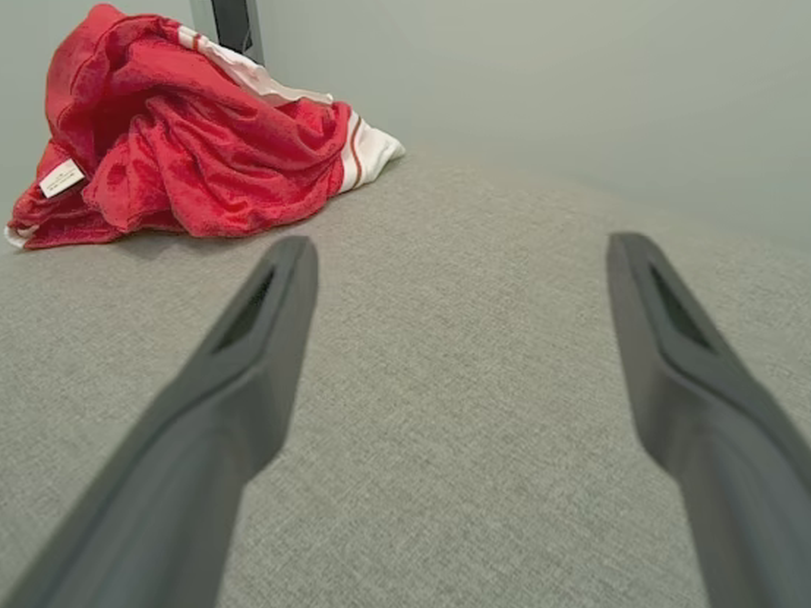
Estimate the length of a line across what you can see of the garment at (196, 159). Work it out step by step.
Actual span ≈ 19.5 cm
Edges: (47, 120), (333, 195)
Apparent span = √((333 - 47)² + (195 - 120)²) = 296 px
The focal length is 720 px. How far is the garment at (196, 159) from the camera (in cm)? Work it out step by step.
Depth = focal length · actual span / apparent span = 720 · 19.5 / 296 = 47.4 cm
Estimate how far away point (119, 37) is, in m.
0.463
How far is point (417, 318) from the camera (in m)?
0.372
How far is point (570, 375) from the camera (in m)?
0.327
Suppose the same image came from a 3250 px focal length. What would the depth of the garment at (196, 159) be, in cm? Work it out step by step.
Depth = focal length · actual span / apparent span = 3250 · 19.5 / 296 = 214.1 cm
